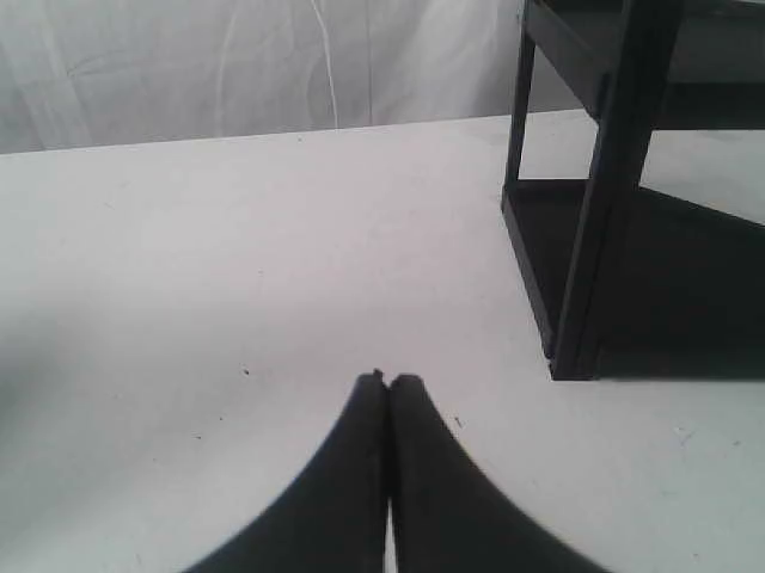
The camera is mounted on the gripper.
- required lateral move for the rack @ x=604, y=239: Right
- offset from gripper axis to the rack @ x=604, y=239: 112 mm right, then 24 mm down
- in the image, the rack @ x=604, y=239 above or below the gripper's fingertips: Above
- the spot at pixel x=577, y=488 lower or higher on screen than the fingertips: Lower
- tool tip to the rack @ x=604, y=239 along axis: 184 mm
